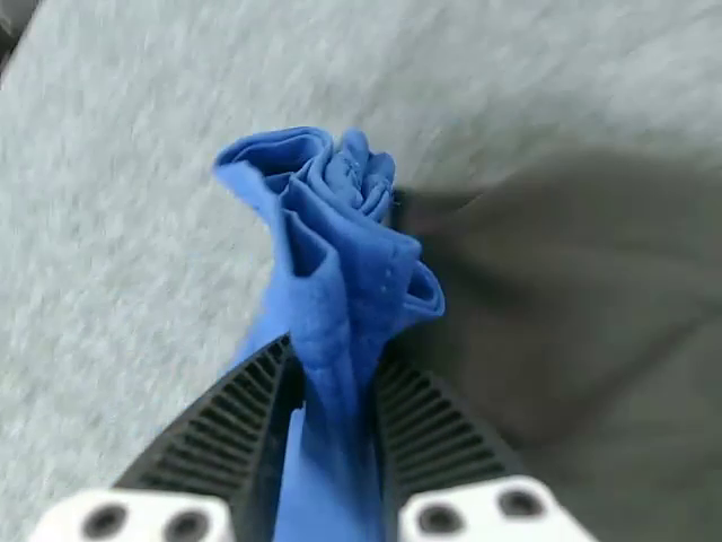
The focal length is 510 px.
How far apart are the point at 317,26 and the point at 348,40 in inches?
0.91

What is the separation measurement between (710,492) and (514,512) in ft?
0.590

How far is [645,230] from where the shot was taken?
22.6 centimetres

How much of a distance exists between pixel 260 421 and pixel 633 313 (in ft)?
0.607

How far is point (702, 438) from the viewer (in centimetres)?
20.6

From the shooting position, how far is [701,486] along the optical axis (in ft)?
0.666

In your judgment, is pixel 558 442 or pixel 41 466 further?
pixel 41 466

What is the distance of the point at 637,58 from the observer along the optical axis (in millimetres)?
243

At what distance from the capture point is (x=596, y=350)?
0.702 feet

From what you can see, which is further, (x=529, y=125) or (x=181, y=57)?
(x=181, y=57)

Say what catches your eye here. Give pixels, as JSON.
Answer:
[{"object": "blue shirt", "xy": [340, 226]}]

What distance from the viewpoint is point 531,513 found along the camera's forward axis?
76 mm

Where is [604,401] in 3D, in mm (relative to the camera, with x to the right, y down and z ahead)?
(102, 56, 210)

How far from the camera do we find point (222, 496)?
8.0cm

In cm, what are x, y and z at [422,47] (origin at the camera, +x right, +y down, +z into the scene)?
(3.7, -11.7, 28.0)

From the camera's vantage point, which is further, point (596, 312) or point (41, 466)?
point (41, 466)

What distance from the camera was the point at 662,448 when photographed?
205 mm

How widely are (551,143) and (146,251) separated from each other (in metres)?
0.242
